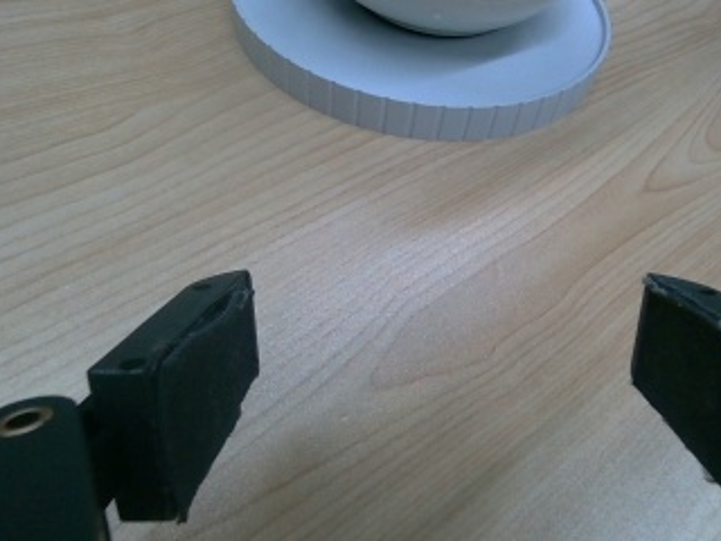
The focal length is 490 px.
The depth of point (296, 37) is 7.5in.
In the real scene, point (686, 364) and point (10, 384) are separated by 5.9in, point to point.
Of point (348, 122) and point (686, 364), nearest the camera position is point (686, 364).
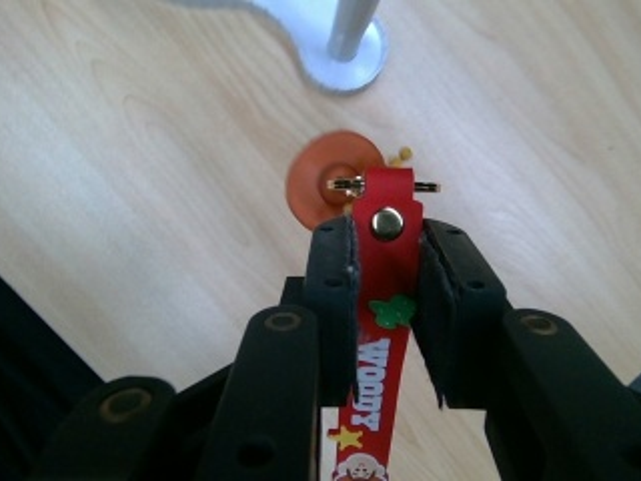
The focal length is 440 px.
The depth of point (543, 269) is 12.6in.
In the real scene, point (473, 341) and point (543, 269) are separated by 11.1in, point to point.
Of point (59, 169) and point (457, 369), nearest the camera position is point (457, 369).
